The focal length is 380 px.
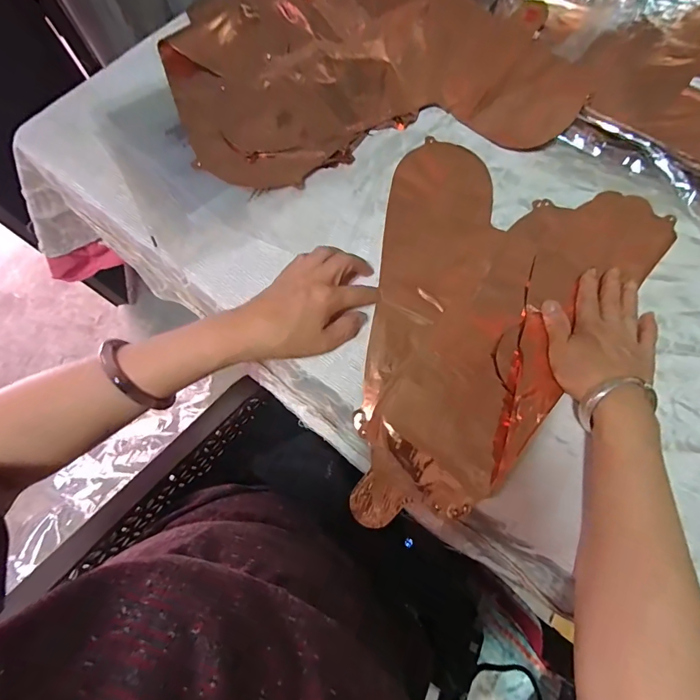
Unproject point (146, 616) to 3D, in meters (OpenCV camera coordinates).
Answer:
(-0.115, 0.150, 0.214)

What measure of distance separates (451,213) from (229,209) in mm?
249

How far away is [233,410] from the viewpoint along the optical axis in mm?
471

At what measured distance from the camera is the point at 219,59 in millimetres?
478

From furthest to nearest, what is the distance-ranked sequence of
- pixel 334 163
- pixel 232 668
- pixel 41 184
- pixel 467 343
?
pixel 41 184 → pixel 334 163 → pixel 467 343 → pixel 232 668

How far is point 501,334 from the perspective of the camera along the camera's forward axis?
0.375 meters

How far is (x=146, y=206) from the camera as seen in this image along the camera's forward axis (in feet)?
1.354

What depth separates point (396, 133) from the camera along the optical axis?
46.7cm

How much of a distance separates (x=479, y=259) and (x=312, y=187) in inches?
8.07

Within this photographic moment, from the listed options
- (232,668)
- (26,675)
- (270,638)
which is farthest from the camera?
(270,638)

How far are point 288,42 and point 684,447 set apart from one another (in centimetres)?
62.7

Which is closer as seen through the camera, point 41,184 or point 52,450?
point 52,450

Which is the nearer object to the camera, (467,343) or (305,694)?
(305,694)

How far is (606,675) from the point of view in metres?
0.242

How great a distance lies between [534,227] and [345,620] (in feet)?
1.537

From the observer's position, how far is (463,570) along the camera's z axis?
525 mm

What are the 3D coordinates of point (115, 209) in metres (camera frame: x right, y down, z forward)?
(-0.255, -0.153, 0.414)

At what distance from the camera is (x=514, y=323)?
0.380m

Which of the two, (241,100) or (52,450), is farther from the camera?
(241,100)

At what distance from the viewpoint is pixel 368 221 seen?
1.378 ft

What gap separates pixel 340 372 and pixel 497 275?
19.8cm

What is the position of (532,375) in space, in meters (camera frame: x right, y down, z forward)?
(0.175, 0.025, 0.366)

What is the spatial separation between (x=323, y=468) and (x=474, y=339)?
8.97 inches
